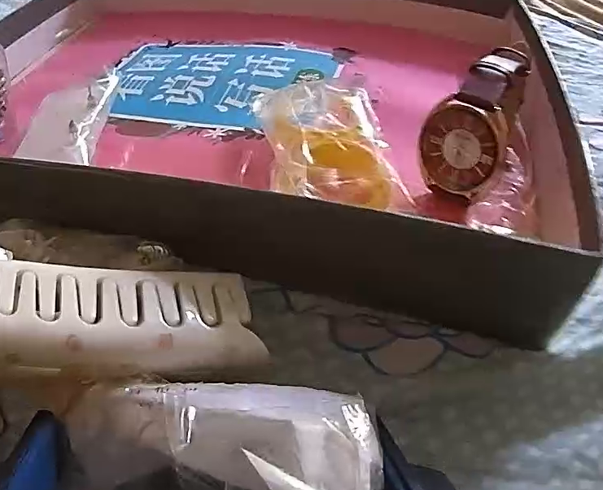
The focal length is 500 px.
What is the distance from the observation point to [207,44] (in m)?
0.27

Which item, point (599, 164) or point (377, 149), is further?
point (599, 164)

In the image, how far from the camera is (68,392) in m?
0.10

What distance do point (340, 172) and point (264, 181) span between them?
0.03m

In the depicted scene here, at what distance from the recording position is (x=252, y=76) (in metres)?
0.24

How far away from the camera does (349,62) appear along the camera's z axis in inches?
9.97

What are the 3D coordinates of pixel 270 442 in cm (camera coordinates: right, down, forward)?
(-0.5, 3.8, 9.1)

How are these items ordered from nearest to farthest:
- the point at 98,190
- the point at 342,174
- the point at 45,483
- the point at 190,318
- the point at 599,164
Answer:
the point at 45,483, the point at 190,318, the point at 98,190, the point at 342,174, the point at 599,164

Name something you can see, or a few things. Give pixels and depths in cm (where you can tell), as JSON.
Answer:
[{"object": "crumpled clear plastic bag", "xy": [253, 461]}, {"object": "watch", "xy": [465, 143], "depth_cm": 16.8}, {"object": "white comb-like clip", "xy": [115, 314], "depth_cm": 10.7}]

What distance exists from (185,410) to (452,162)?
4.95 inches

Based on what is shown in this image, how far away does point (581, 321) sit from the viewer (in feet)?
0.46

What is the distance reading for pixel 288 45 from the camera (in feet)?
0.87

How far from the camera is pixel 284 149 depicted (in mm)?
173

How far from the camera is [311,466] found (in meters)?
0.09

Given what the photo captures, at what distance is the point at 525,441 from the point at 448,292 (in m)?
0.05

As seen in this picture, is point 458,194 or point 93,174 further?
point 458,194

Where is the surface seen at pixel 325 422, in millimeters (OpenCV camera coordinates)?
(6, 35, 96)

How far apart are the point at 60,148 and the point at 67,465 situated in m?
0.13
